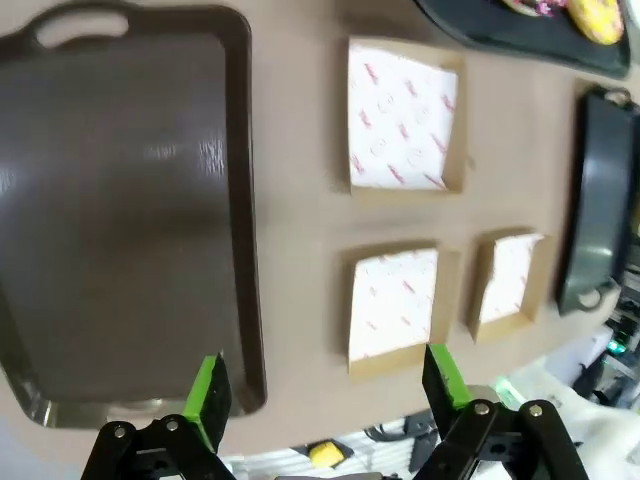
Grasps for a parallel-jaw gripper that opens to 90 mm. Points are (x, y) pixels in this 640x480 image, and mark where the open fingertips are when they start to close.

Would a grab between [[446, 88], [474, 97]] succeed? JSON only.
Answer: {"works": true}

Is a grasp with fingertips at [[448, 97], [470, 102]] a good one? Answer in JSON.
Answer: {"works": true}

